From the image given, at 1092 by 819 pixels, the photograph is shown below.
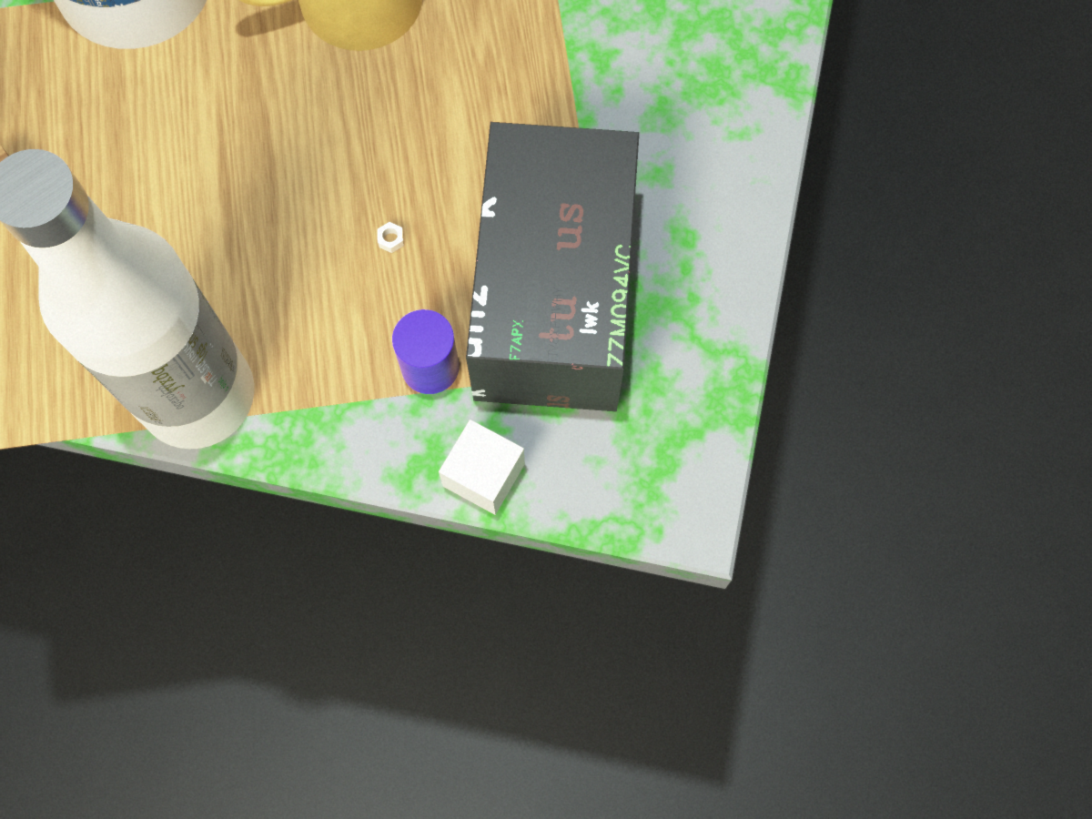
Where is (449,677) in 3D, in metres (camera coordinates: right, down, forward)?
(-0.091, 0.253, 1.281)

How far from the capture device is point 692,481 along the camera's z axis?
676 millimetres

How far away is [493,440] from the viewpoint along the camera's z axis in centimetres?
65.1

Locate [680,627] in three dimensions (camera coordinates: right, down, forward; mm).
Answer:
(128, 208, 1294)

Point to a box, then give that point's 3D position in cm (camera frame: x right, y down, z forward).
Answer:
(552, 267), at (0.3, -6.7, 63.6)

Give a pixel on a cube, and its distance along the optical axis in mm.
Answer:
[482,467], 648 mm

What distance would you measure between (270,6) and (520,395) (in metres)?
0.272

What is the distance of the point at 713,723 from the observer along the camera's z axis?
1268 mm

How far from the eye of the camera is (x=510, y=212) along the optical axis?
0.645 m

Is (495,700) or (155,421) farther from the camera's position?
(495,700)

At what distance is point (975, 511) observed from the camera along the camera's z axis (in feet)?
4.354

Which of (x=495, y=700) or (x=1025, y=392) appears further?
(x=1025, y=392)

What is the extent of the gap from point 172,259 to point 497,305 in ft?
0.496

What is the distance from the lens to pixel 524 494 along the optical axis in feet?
2.212

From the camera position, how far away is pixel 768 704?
1273mm

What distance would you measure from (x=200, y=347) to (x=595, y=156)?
0.208 meters

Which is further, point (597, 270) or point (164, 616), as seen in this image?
point (164, 616)

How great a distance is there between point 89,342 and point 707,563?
1.004ft

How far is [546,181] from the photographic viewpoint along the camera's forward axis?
0.649 m
